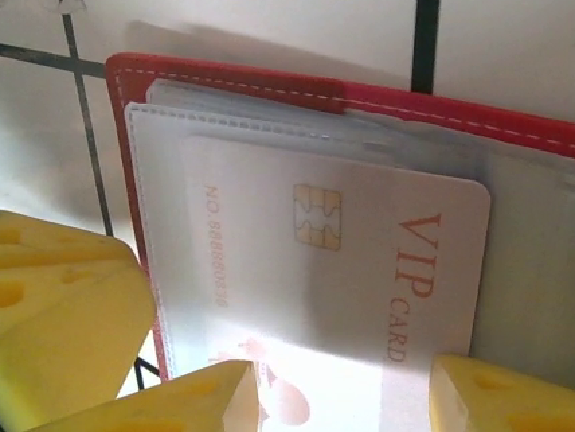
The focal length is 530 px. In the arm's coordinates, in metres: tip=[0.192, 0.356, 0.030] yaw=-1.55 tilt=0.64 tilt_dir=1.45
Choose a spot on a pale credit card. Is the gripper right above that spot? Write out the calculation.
Pale credit card: at (336, 265)
Spot straight below the gripper: (373, 355)
Offset right in the picture ≈ -0.007 m
Offset up in the picture ≈ 0.018 m
Picture right, in the arm's axes = (cos(yaw), sin(yaw)) = (cos(-1.55), sin(-1.55)) = (0.021, -1.000)
Picture up, in the arm's axes = (-sin(yaw), cos(yaw)) = (1.000, 0.021)
Move = offset right × picture right + offset up × picture up = -0.007 × (0.021, -1.000) + 0.018 × (1.000, 0.021) = (0.018, 0.007) m
New position = tip + move = (0.192, 0.356) + (0.018, 0.007) = (0.210, 0.363) m
Length of the move = √(0.018² + 0.007²) = 0.019 m
Lined up (within 0.02 m)? 0.019 < 0.02, so yes
